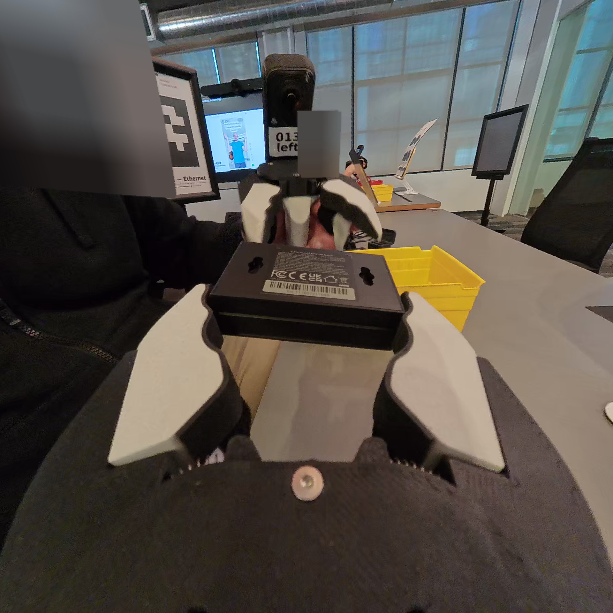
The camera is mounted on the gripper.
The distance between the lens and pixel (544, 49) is 344.1 cm.
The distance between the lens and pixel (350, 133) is 442.8 cm.
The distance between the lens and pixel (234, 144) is 334.5 cm.
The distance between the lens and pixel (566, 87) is 371.8 cm.
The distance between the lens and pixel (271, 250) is 13.9 cm.
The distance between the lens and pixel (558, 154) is 408.1 cm.
